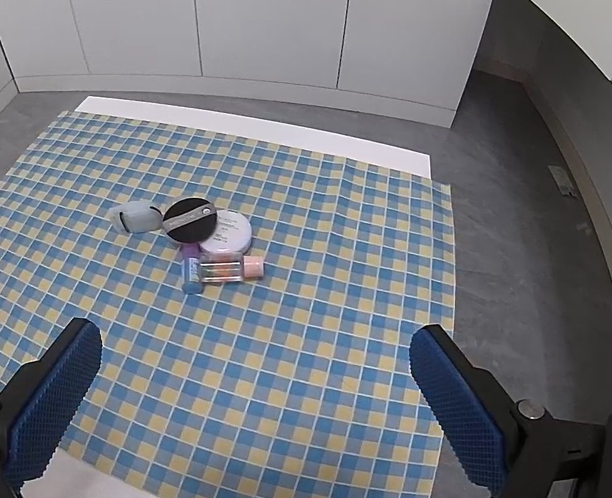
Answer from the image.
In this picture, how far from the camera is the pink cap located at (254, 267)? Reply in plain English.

The range from the camera to the pink cap located at (254, 267) is 36 centimeters.

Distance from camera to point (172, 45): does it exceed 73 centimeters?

Yes

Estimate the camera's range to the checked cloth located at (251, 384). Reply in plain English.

The distance from the camera to the checked cloth located at (251, 384) is 32 centimeters.

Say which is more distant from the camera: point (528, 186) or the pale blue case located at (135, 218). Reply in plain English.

Comparing point (528, 186) with the pale blue case located at (135, 218), the object at greater depth is point (528, 186).

